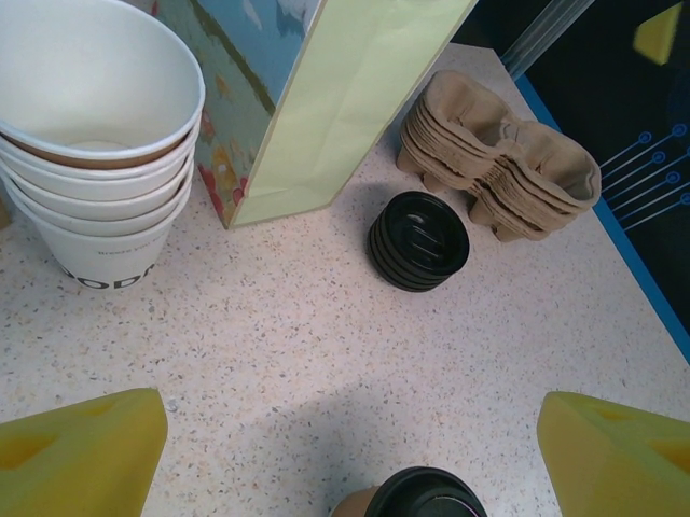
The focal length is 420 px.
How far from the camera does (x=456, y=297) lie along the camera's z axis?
0.444m

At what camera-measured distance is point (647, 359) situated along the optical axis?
0.541 meters

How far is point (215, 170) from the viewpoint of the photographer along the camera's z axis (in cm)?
34.7

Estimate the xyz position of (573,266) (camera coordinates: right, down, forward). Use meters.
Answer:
(0.306, 0.012, 0.560)

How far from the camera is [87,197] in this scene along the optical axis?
0.582 feet

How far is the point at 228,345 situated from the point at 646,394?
1.658 feet

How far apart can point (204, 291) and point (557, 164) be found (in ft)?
1.342

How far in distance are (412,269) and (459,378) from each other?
0.121 metres

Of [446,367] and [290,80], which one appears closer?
[290,80]

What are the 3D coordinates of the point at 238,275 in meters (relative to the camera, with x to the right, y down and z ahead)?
(-0.088, 0.014, 0.350)

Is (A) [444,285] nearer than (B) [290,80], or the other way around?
(B) [290,80]

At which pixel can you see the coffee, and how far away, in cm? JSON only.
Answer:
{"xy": [423, 498], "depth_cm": 22.5}

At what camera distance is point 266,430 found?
30.6 centimetres

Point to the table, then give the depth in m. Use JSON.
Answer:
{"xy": [280, 355], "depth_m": 0.335}

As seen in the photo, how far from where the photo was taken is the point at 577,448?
0.079 metres

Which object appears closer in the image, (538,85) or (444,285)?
(444,285)

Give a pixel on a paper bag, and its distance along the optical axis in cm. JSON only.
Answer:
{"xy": [345, 97], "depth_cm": 26.9}

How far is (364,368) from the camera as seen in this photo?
36.2cm

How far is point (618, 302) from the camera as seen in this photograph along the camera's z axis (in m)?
0.570
